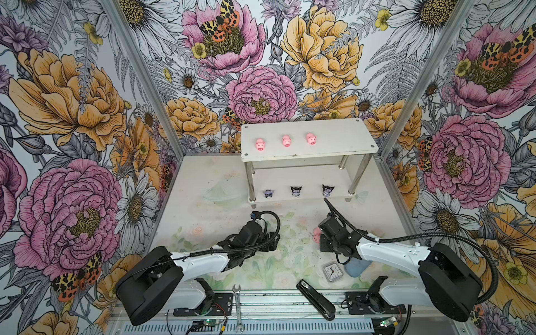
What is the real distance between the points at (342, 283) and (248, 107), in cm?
86.3
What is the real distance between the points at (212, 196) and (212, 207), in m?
0.056
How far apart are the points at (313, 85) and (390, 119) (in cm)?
46.7
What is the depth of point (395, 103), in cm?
104.0
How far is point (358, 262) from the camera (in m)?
0.819
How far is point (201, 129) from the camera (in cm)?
112.4
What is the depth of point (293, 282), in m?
0.804
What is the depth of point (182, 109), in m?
1.039
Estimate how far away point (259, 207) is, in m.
1.000
